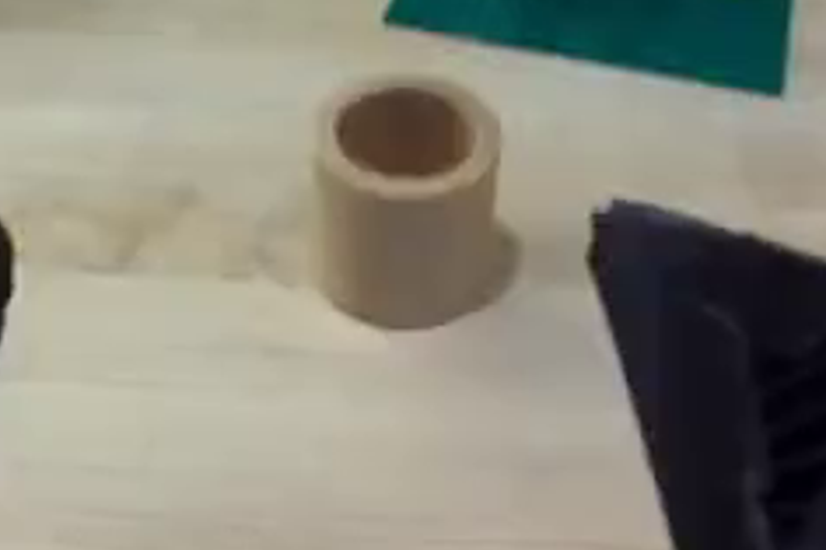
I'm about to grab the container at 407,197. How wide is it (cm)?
Around 5.3 centimetres.
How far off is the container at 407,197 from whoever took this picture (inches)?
Around 14.6 inches.
